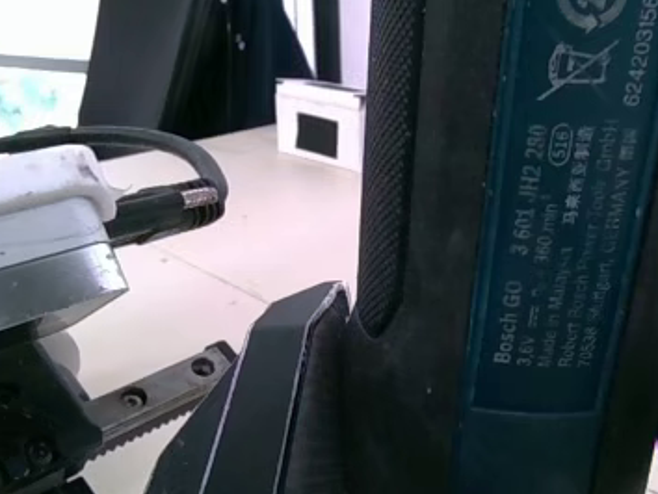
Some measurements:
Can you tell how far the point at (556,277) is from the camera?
Around 6.7 centimetres.
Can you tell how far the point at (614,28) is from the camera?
Around 6.0 centimetres.
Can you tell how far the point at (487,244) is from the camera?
Around 6.7 centimetres.
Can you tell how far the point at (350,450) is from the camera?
Around 8.5 centimetres.
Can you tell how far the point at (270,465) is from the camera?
Around 6.2 centimetres.
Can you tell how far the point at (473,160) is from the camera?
Around 6.6 centimetres.
